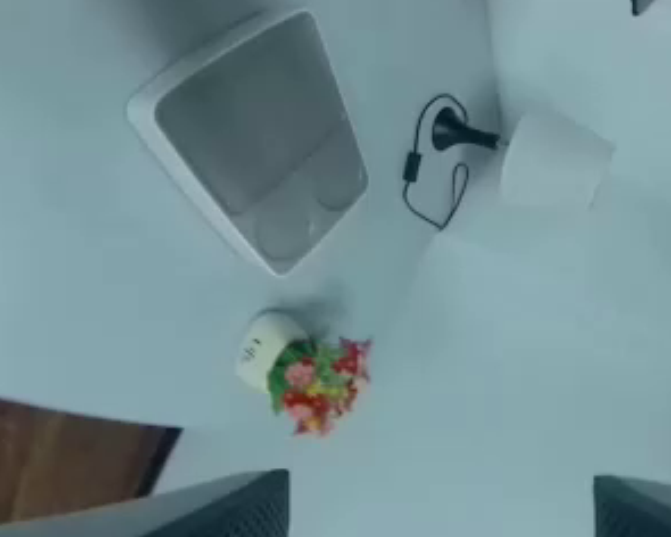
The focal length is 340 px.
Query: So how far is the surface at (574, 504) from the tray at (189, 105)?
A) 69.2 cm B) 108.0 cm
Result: B)
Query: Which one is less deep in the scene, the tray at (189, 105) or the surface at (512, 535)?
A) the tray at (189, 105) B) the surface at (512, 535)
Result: A)
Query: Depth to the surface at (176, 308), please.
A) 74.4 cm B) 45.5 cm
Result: B)
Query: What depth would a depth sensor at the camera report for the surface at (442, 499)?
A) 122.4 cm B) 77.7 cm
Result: B)
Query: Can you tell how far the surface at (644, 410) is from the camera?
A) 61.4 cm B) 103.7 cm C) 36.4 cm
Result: A)
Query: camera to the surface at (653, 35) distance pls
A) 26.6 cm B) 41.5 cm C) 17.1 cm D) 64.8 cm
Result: B)
